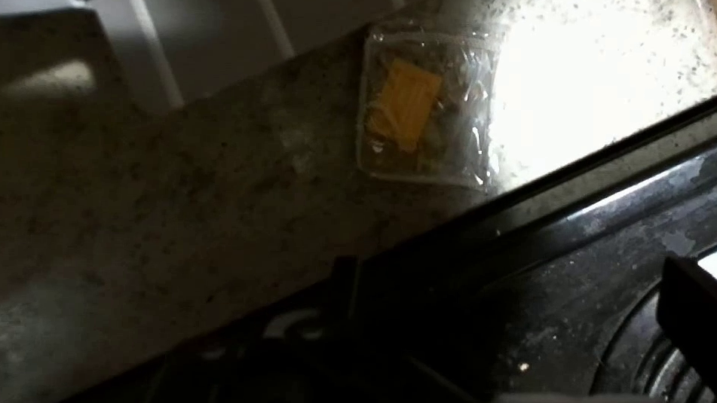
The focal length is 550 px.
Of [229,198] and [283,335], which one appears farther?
[229,198]

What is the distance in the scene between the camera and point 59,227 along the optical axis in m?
0.281

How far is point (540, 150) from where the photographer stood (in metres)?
0.275

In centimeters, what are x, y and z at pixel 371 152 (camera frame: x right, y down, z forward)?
(0.7, -2.4, 27.4)

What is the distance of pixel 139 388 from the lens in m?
0.271

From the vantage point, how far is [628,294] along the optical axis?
24.6 centimetres

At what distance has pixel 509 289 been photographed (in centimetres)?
24.6

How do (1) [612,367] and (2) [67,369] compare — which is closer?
(1) [612,367]

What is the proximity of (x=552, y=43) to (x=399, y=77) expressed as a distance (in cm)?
7.7

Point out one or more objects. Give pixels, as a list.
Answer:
- clear-wrapped tea bag (426, 107)

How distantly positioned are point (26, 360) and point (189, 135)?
0.143 metres

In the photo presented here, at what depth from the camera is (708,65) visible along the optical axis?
0.270 m

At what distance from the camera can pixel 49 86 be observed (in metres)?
0.269

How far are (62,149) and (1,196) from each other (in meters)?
0.037

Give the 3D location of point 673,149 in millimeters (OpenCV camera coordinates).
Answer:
(142, -24, 239)

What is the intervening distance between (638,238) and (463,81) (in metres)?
0.110

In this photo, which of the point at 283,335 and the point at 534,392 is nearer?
the point at 283,335

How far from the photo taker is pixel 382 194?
0.916ft
